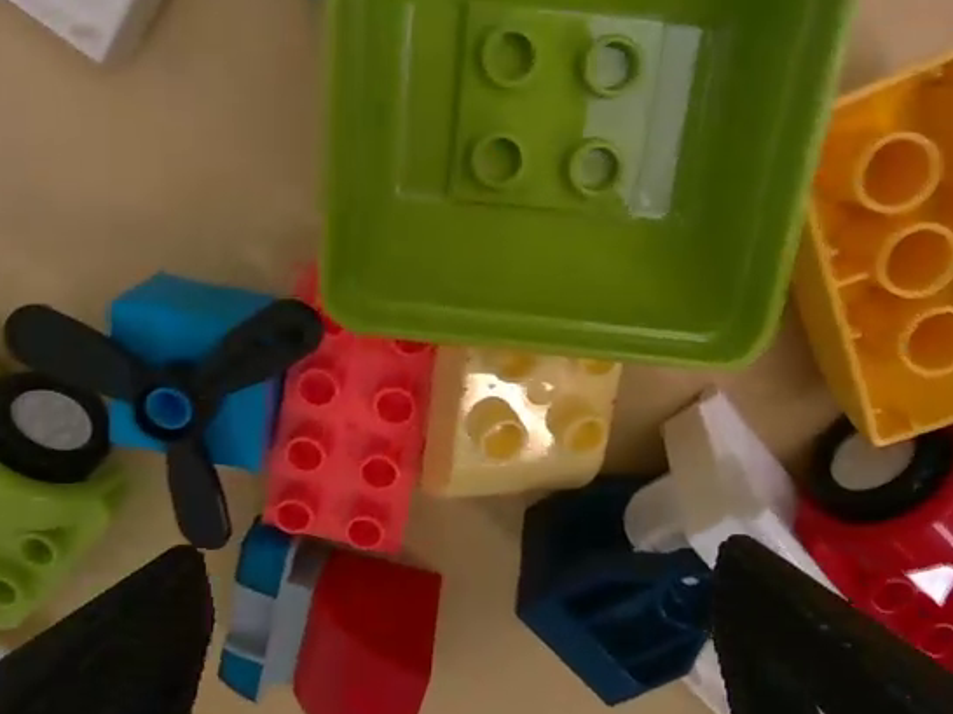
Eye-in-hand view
Once the picture is given a quarter turn to the right, is the orange block @ <899, 262> positioned higher or lower than the yellow studded block @ <519, 421>?
lower
Which horizontal direction in the camera image points from the yellow studded block @ <519, 421> toward the orange block @ <899, 262>: left or right?
right
A curtain is lowered over the photo from its top edge. Which of the orange block @ <899, 262> or the yellow studded block @ <519, 421> gets covered first?
the orange block
Trimming the image from the top edge downward, which of the yellow studded block @ <519, 421> or the orange block @ <899, 262> stays visible longer?
the yellow studded block
